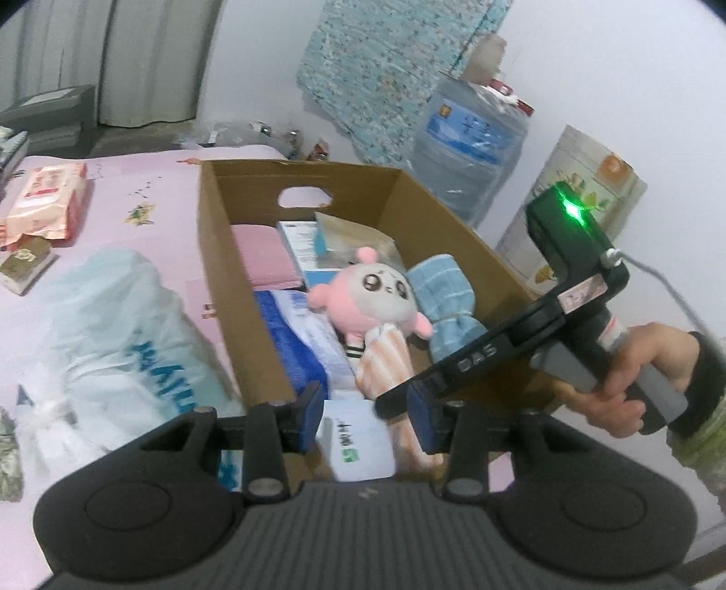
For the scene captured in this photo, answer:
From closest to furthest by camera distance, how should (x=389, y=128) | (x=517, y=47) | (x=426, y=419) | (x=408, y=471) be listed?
(x=426, y=419) < (x=408, y=471) < (x=517, y=47) < (x=389, y=128)

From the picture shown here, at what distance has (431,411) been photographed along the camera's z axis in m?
0.10

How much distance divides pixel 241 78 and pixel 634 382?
215.6 centimetres

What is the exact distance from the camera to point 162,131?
1.62 m

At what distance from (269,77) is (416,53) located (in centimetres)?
105.8

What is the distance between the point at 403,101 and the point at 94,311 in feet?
4.14

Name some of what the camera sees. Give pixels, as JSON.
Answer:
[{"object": "water jug", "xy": [468, 136]}]

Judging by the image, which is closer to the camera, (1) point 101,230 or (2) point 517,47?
(1) point 101,230

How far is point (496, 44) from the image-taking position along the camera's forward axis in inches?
22.53

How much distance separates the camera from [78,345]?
0.14 metres

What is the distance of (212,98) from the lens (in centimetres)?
157.2

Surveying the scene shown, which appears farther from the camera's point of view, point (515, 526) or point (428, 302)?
point (428, 302)

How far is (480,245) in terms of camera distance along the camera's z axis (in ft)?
1.25

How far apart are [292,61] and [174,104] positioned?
822 mm

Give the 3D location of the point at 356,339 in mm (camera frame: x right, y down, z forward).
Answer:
(-9, 29, 325)

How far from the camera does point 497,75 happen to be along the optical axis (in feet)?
2.21

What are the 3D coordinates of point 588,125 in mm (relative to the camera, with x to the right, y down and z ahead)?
(550, -453, 608)

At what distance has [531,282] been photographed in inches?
27.31
